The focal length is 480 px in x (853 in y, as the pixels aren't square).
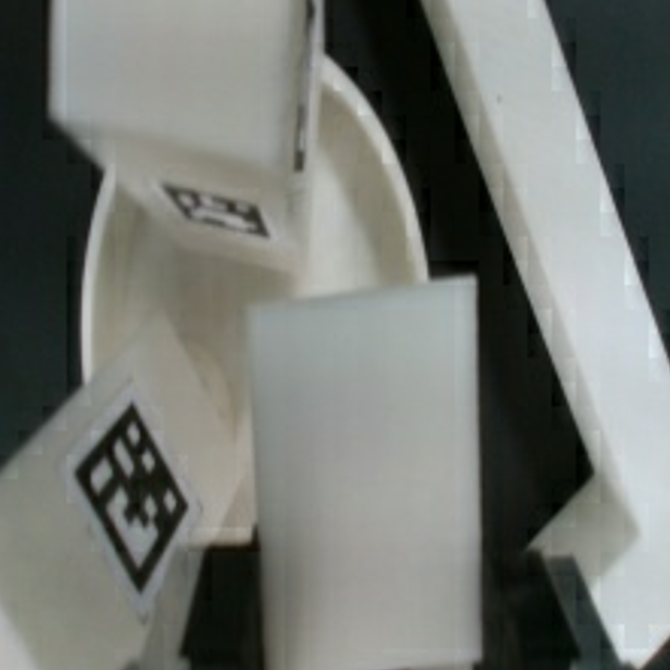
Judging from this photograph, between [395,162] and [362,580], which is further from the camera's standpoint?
[395,162]

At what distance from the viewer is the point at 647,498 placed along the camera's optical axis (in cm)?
13.3

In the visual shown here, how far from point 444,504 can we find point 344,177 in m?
0.089

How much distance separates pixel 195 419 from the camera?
140 millimetres

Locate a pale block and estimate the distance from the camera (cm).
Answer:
(359, 450), 8.1 cm

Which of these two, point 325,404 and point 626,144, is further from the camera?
point 626,144

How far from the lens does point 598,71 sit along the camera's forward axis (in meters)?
0.151

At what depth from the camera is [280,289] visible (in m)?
0.164

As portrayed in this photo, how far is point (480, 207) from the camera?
157mm

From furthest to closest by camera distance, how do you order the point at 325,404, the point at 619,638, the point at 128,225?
the point at 128,225
the point at 619,638
the point at 325,404

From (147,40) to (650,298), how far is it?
0.510ft

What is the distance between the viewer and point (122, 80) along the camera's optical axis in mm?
91

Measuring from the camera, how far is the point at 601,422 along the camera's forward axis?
132 mm

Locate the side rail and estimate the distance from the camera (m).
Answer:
[541, 177], 0.126 m

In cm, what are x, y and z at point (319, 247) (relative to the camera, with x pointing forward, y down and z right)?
(16.0, -1.7, -0.5)

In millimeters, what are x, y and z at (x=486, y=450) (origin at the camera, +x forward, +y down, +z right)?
(165, 22, 52)

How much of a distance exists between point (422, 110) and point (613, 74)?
60mm

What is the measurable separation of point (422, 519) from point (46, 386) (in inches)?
6.00

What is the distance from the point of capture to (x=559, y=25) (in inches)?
5.92
